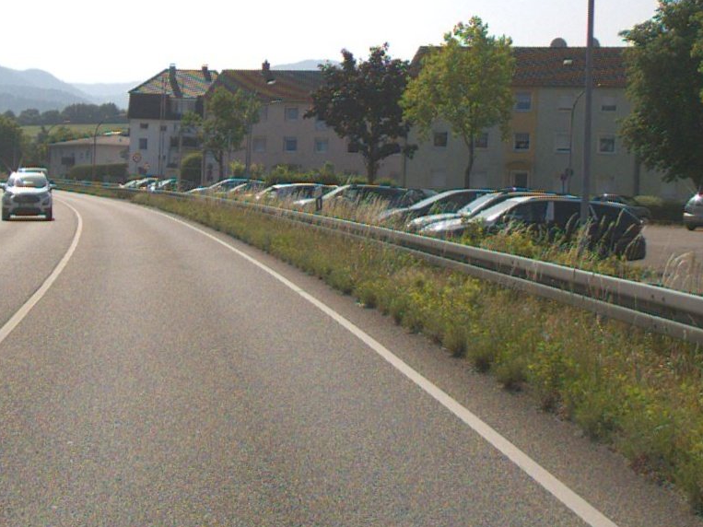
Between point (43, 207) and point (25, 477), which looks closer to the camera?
point (25, 477)

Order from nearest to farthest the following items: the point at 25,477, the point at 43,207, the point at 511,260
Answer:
the point at 25,477 < the point at 511,260 < the point at 43,207

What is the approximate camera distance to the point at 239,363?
12.8 m

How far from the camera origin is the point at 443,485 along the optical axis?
7860mm

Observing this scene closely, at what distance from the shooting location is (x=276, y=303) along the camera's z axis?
18.9m

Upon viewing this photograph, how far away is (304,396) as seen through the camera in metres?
10.9

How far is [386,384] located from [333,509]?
4.36 m

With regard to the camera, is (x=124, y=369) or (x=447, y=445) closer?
(x=447, y=445)

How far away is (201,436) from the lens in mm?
9057

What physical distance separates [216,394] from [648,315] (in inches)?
123

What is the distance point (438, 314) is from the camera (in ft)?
48.2

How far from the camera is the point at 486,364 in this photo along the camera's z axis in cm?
1228

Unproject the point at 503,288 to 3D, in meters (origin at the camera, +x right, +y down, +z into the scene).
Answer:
(1.53, 0.24, 15.33)

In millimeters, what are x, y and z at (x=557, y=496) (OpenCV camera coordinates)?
(1017, 1101, 7617)

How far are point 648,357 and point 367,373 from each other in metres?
2.66

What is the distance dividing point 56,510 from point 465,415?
3.81 meters

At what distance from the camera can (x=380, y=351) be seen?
13.7 m

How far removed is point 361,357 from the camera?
43.8 feet

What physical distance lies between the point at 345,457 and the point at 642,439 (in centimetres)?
163

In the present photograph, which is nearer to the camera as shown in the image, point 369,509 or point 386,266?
point 369,509

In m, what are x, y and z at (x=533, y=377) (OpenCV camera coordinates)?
(1.30, 0.78, 11.02)

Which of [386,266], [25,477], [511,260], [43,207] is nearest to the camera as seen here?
[25,477]

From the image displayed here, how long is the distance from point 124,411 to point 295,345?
4223 mm
